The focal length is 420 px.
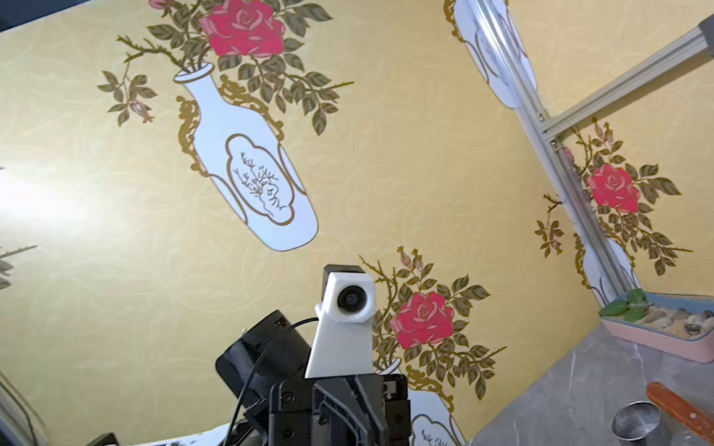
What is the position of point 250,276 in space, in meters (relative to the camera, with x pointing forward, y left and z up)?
(0.785, 0.174, -0.090)

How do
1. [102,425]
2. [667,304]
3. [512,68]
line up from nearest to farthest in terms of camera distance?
[667,304]
[102,425]
[512,68]

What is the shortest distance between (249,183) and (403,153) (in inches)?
10.89

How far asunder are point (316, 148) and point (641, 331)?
2.136ft

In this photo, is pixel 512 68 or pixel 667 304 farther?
pixel 512 68

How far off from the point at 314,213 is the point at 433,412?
0.429 meters

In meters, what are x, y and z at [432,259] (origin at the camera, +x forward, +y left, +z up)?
(0.819, -0.153, -0.068)

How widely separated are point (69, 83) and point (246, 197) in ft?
0.931

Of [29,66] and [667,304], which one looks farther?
[29,66]

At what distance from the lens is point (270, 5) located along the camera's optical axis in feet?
2.689

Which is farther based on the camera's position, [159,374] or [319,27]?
[319,27]

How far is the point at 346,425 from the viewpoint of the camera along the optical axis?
0.271 m

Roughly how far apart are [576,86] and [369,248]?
0.489m

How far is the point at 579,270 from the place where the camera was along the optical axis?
0.845 meters

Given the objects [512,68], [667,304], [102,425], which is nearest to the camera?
[667,304]

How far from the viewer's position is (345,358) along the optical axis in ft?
1.009

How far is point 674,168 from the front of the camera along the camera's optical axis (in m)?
0.628

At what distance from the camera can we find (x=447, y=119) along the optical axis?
83.8 centimetres

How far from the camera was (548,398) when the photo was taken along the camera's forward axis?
0.687m

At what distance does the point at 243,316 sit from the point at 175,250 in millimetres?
145

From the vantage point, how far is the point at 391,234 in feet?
2.673

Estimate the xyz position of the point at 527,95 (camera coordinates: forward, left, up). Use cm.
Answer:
(83.4, -35.4, 24.5)

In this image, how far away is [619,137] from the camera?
0.716 m
